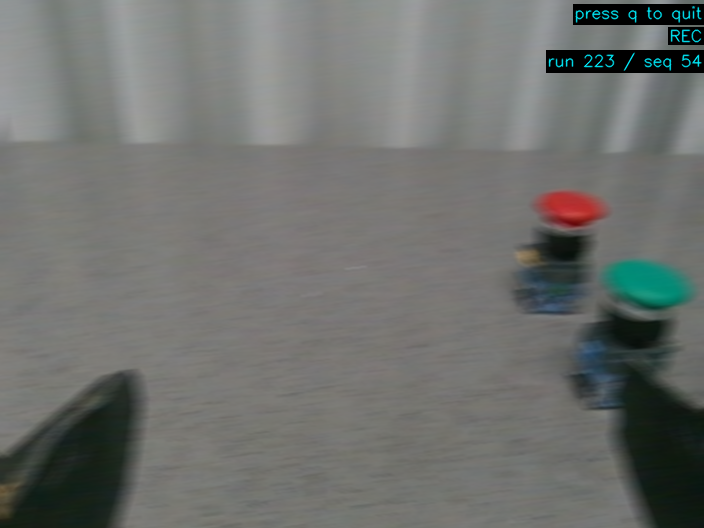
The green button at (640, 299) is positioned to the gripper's right.
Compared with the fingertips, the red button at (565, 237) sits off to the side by 150 millimetres right.
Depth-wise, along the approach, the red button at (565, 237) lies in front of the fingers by 244 millimetres.
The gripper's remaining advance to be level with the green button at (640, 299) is 155 millimetres.
